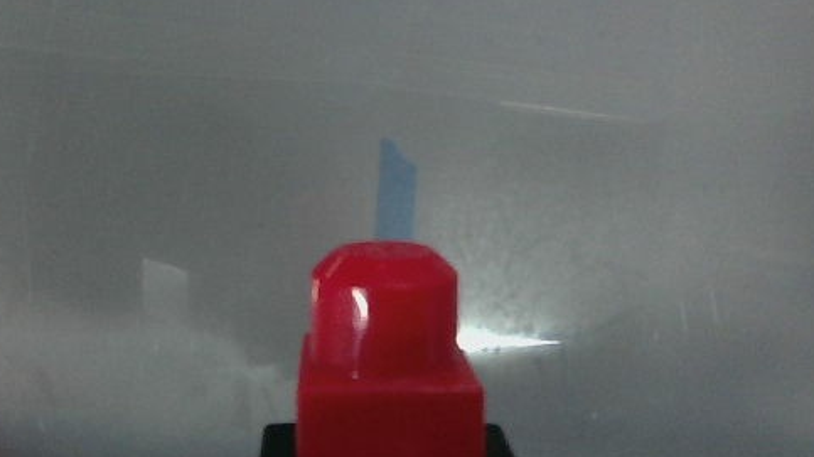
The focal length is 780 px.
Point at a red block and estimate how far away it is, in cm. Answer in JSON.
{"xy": [390, 437], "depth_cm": 13.6}
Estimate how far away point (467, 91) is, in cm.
20.1
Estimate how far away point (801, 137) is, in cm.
21.1
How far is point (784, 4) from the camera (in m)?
0.21
